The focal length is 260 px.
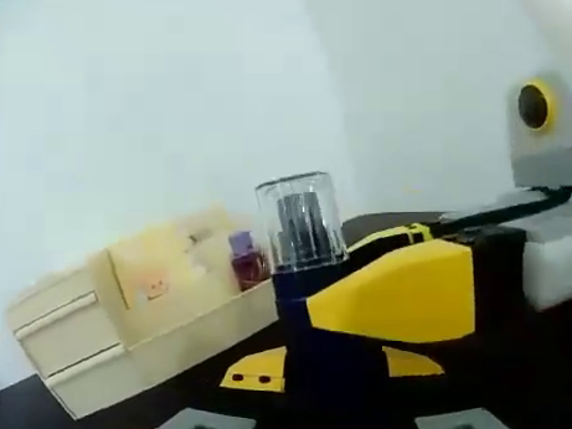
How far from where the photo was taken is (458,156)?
43.8 cm

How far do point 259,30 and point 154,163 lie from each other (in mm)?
395

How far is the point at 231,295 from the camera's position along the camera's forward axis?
317 millimetres

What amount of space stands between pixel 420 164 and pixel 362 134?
166mm

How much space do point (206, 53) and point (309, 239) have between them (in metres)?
0.54

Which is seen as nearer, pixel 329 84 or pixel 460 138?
pixel 460 138

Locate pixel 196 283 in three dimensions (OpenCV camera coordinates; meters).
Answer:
(-0.123, 0.089, 0.331)

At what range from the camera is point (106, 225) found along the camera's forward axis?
1.209 ft

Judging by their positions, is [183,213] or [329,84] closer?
[183,213]

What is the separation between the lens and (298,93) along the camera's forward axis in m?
0.58

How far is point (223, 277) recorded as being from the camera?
0.33 metres

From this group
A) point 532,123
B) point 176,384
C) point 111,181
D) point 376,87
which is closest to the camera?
point 532,123

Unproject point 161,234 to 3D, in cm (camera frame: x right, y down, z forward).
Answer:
(-18.4, 2.7, 35.5)

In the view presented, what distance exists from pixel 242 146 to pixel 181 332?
375 mm

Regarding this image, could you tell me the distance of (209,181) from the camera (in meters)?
0.48

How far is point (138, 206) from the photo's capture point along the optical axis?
1.321ft

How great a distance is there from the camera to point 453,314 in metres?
0.05

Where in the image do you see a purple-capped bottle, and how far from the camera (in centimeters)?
[247,259], 30.9 centimeters

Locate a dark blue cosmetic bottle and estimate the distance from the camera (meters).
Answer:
(333, 366), 0.080 meters
